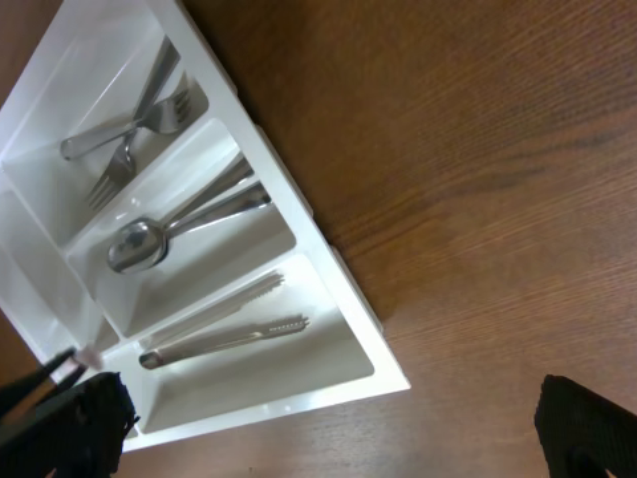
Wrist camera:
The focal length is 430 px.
What's the fingertip-to-target distance if the target is the fork at (166,114) (inches)?
=> 11.6 in
From the fingertips, how far forward (along the gripper axis) is the utensil at (195,345) (inches)?
=> 10.8 in
Which way should the end effector shift to line up with the utensil at (195,345), left or right?
=> left
